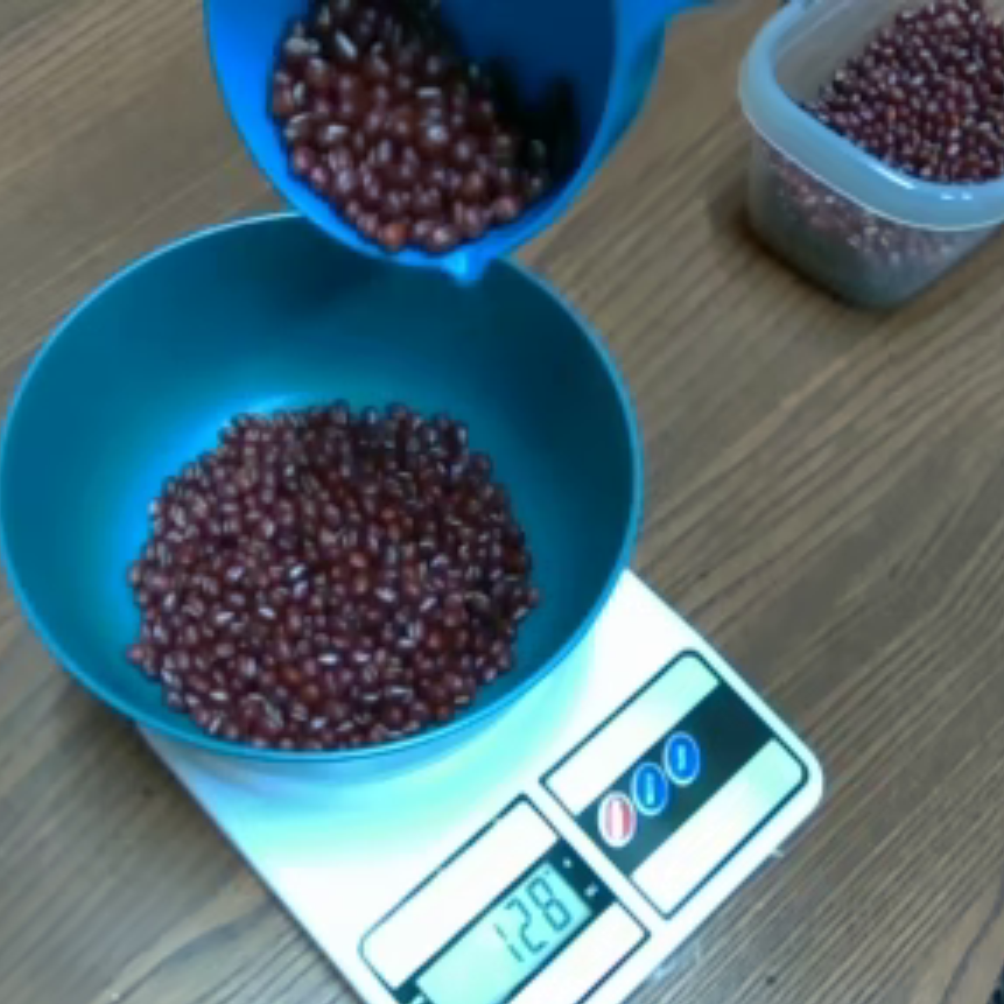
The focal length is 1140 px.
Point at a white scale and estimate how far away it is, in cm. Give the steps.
Location: (498, 872)
Opposite edges: (317, 939), (686, 622)
Apparent size = sqrt((686 - 317)^2 + (939 - 622)^2) = 486 px
Actual size ≈ 15.1 cm
Distance from the camera = focal length * actual size / apparent size = 1140 * 15.1 / 486 = 35.4 cm
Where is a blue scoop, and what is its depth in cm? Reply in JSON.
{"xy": [568, 50], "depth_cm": 22.3}
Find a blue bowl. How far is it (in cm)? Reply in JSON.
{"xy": [250, 320], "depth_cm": 35.3}
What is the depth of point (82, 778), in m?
0.36
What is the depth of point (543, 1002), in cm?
32.1
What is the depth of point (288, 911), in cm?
34.5
